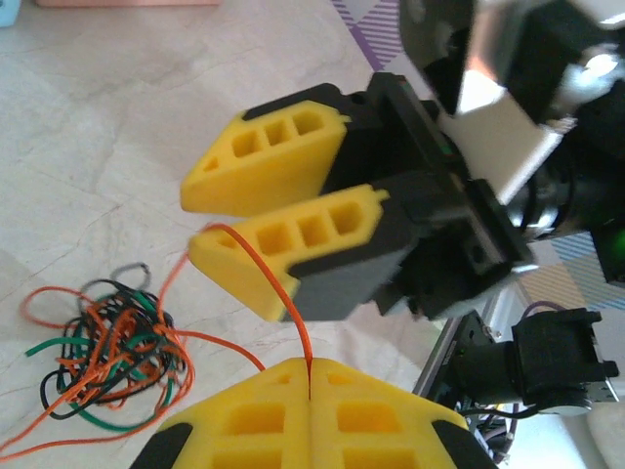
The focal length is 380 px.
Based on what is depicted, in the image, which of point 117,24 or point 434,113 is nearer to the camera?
point 434,113

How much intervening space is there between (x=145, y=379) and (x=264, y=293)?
13.7 centimetres

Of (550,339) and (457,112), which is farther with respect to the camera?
(550,339)

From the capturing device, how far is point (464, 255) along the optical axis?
0.412ft

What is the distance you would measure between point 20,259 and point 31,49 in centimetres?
14.7

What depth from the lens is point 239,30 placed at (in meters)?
0.410

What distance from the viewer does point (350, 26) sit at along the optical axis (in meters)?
0.666

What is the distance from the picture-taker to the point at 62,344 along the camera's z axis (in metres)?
0.203

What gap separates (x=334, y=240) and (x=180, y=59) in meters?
0.299

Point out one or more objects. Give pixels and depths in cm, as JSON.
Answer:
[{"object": "table", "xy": [117, 117], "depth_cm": 27.6}]

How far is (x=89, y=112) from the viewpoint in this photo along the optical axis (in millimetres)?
263

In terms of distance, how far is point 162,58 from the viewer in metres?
0.325

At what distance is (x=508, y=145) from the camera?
11.7cm

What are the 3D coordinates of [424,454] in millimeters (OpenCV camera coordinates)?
(17, 32, 55)

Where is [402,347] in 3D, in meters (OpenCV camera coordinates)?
(0.099, 0.115, 0.395)

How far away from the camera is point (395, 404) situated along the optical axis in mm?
69

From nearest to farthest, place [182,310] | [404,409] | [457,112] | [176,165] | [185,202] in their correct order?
[404,409], [457,112], [185,202], [182,310], [176,165]

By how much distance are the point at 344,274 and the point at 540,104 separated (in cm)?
6.6
